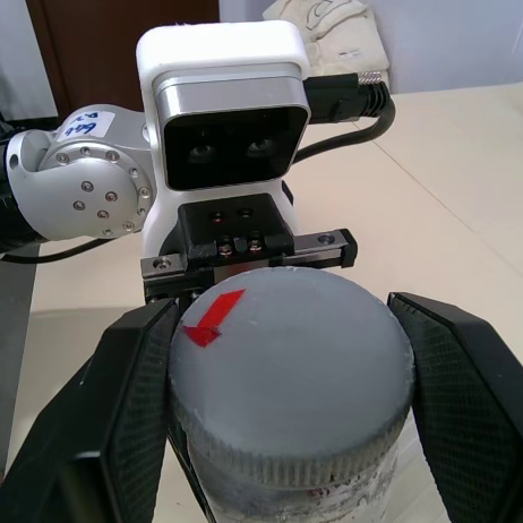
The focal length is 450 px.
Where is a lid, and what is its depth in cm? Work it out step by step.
Location: (288, 357)
Edges: (170, 377), (412, 377)
Apparent size = 412 − 170 = 242 px
Actual size ≈ 4.5 cm
Distance from the camera = focal length × actual size / apparent size = 450 × 4.5 / 242 = 8.4 cm
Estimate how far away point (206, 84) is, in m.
0.114
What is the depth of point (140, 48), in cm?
11.6
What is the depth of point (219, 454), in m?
0.075
